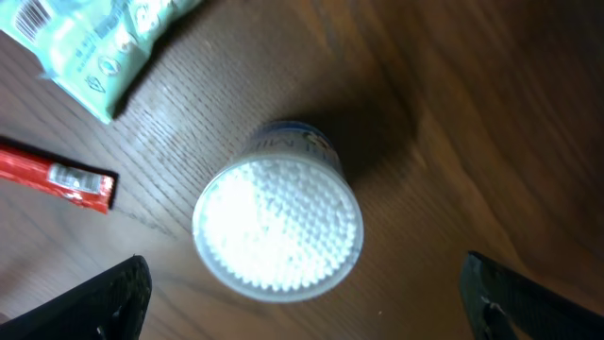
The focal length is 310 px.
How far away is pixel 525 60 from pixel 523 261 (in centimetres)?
15.6

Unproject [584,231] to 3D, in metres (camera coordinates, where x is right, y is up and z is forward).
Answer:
(0.219, -0.048, 0.232)

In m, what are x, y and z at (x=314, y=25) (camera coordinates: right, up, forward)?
(0.010, 0.087, 0.186)

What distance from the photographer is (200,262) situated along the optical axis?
0.822ft

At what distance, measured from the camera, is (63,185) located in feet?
0.708

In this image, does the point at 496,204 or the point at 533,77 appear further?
the point at 496,204

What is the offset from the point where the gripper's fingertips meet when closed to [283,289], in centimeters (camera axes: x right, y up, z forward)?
(-0.7, -2.5, 5.6)

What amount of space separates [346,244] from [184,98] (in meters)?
0.141

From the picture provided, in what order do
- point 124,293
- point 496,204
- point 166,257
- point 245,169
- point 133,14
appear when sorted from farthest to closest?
point 166,257 → point 496,204 → point 133,14 → point 245,169 → point 124,293

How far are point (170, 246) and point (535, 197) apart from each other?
0.281m

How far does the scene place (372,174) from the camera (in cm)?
22.0

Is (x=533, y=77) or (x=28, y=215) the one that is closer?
(x=533, y=77)

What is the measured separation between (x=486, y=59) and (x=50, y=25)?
0.839ft

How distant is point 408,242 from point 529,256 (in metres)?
0.099

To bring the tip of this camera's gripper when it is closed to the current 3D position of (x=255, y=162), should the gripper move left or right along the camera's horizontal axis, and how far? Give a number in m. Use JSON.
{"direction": "left", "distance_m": 0.019}

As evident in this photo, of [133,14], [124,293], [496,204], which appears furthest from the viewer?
[496,204]

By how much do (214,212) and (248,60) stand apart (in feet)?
0.342

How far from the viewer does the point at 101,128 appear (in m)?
0.212

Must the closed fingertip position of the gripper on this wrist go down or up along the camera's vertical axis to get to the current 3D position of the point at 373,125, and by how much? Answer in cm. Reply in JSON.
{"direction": "up", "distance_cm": 6.4}

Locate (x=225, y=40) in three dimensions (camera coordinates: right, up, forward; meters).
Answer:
(-0.046, 0.080, 0.190)

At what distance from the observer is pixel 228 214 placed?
140 mm

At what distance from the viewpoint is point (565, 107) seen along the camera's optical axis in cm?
19.9

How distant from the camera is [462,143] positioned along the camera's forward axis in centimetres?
21.0

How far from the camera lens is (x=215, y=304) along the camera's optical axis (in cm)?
26.6

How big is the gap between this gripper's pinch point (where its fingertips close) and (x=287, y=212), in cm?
4.6

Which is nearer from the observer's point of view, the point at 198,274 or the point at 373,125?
the point at 373,125

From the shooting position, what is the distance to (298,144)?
15.1 centimetres
